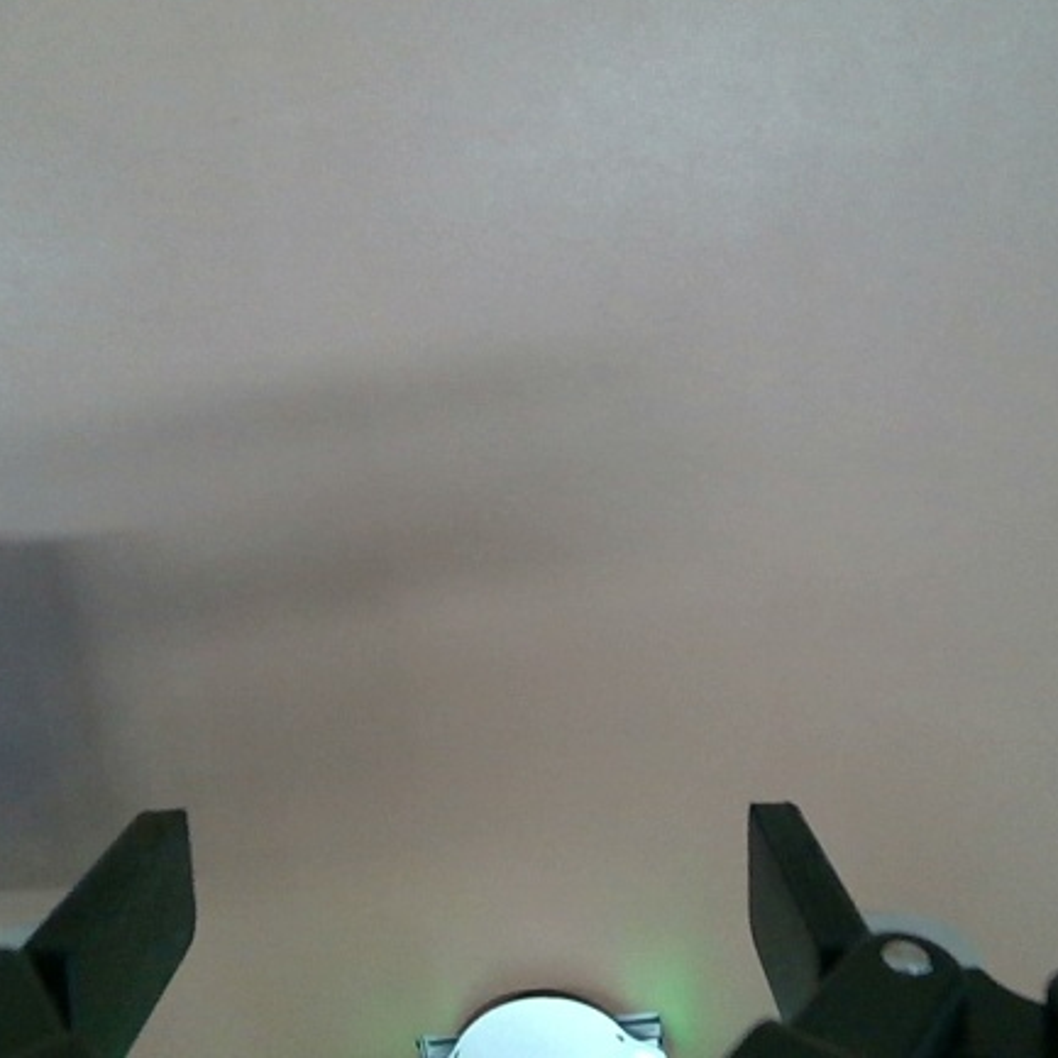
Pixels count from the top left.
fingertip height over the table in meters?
About 0.447 meters.
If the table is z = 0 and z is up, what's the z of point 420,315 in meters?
About 0.000 meters.
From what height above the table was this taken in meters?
About 0.591 meters.
